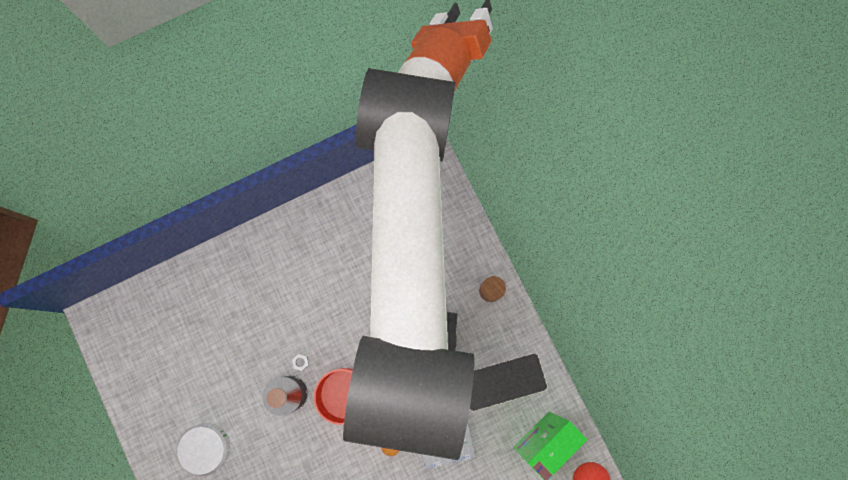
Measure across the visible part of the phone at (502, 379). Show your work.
Actual size ≈ 7.0 cm
Opposite edges: (498, 362), (509, 401)
Apparent size = √((509 − 498)² + (401 − 362)²) = 41 px
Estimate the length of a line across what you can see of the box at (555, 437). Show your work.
Actual size ≈ 8.8 cm
Opposite edges: (529, 465), (570, 423)
Apparent size = √((570 − 529)² + (465 − 423)²) = 59 px
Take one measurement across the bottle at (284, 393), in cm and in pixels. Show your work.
Actual size ≈ 5.7 cm
Opposite edges: (279, 378), (291, 412)
Apparent size = √((291 − 279)² + (412 − 378)²) = 36 px
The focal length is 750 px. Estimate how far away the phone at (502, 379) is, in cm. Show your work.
Depth = focal length × actual size ÷ apparent size = 750 × 7.0 ÷ 41 = 128.0 cm
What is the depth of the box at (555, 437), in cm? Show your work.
Depth = focal length × actual size ÷ apparent size = 750 × 8.8 ÷ 59 = 111.9 cm
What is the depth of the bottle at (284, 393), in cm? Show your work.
Depth = focal length × actual size ÷ apparent size = 750 × 5.7 ÷ 36 = 118.8 cm
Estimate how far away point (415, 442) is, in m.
0.665
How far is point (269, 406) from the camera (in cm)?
118.7
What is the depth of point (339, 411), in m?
1.295
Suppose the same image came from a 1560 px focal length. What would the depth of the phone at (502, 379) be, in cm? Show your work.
Depth = focal length × actual size ÷ apparent size = 1560 × 7.0 ÷ 41 = 266.3 cm
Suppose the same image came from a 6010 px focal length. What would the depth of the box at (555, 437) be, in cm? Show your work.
Depth = focal length × actual size ÷ apparent size = 6010 × 8.8 ÷ 59 = 896.4 cm
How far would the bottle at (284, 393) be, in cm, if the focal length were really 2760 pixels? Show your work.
Depth = focal length × actual size ÷ apparent size = 2760 × 5.7 ÷ 36 = 437.0 cm
